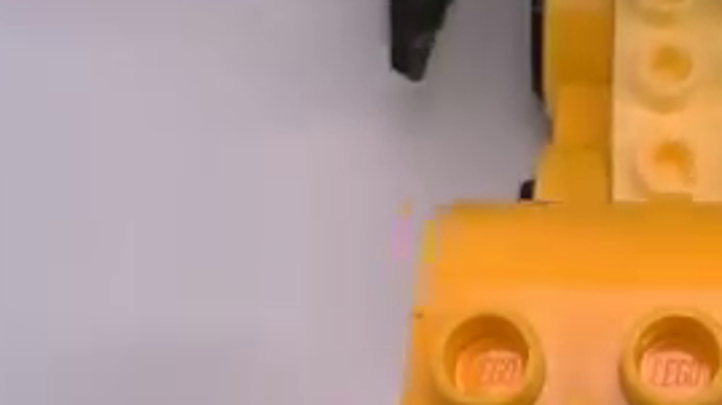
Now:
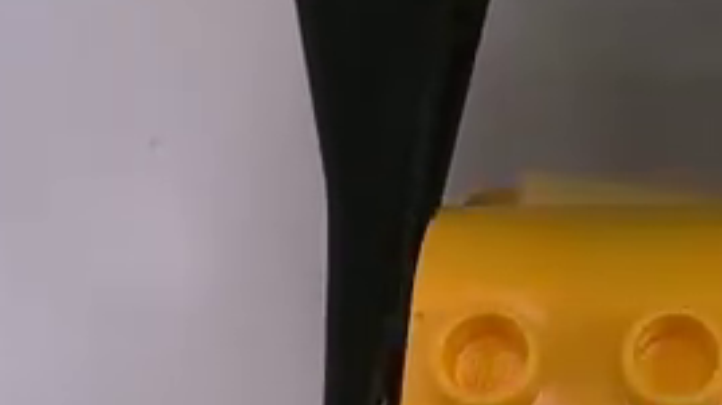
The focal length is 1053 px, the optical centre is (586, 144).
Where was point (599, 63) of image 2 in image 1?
out of view
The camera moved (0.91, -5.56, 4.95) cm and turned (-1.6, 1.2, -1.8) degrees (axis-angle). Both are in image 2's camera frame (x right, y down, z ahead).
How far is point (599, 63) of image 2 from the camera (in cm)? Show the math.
In image 1: out of view, so can't triangulate
Depth by eye ≈ 18.4 cm
